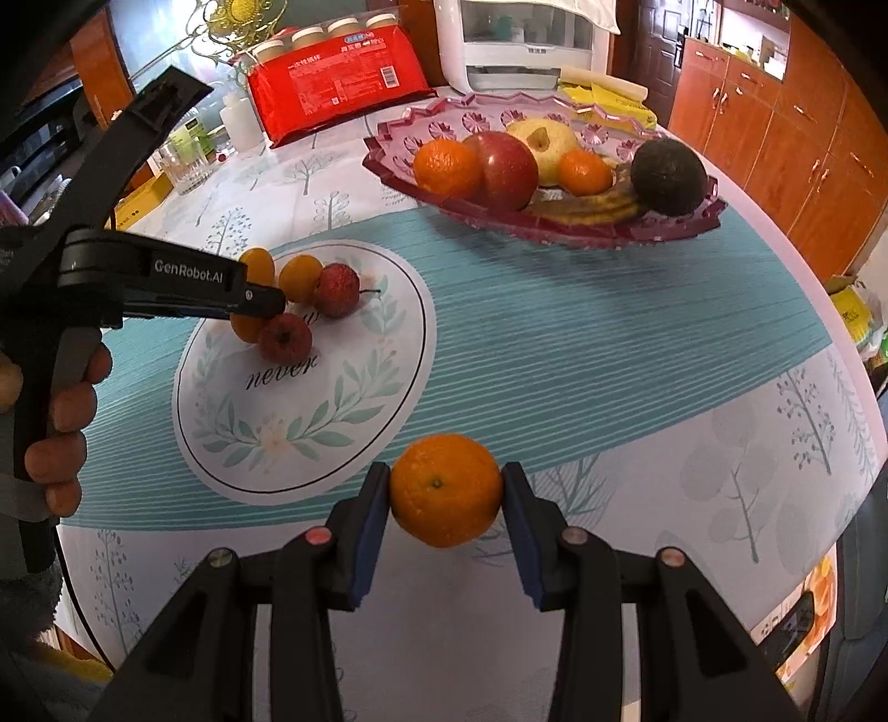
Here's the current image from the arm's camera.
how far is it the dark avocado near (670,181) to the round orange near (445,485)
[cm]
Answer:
21.3 centimeters
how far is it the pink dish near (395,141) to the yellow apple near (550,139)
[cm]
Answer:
12.7 centimeters
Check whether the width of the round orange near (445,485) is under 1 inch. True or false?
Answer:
false
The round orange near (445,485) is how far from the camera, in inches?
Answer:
4.0 inches
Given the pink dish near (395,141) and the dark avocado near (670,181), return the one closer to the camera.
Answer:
the dark avocado
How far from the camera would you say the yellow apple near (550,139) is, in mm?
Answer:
217 millimeters
